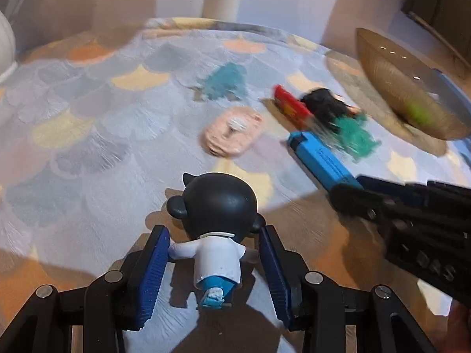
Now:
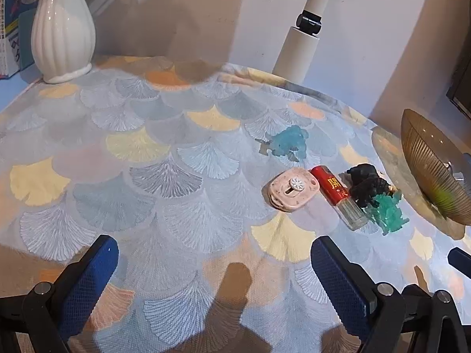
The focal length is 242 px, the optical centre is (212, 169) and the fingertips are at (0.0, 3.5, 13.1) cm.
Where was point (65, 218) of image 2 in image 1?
[5, 225]
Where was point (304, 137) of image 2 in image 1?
[240, 72]
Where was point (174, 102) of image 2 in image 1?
[98, 73]
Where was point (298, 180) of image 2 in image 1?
[237, 120]
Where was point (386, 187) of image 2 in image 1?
[345, 109]
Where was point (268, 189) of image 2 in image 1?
[203, 136]
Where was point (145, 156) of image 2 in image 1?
[70, 137]
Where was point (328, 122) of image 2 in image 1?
[271, 53]
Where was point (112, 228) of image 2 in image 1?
[47, 222]
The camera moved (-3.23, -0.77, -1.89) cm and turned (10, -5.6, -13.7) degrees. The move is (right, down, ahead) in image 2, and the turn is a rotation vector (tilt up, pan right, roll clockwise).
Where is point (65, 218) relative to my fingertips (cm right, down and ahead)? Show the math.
Match in image 1: (5, 225)
Lens distortion: too large to triangulate
Depth: about 13.5 cm
Right of the camera: about -9.6 cm
Down from the camera: about 3.2 cm
Offset = (right, down, depth) - fingertips = (-9.6, 3.2, 13.5) - (0.0, 3.5, 13.1) = (-9.6, -0.3, 0.4) cm
Would the fingertips close on that exact spot? no
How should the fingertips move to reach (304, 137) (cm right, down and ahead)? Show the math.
Match in image 1: (240, 72)
Lens distortion: too large to triangulate
Depth: about 25.1 cm
Right of the camera: about 10.1 cm
Down from the camera: about -3.5 cm
Offset = (right, down, depth) - fingertips = (10.1, -3.5, 25.1) - (0.0, 3.5, 13.1) = (10.1, -7.0, 12.0) cm
Would the fingertips close on that exact spot? no
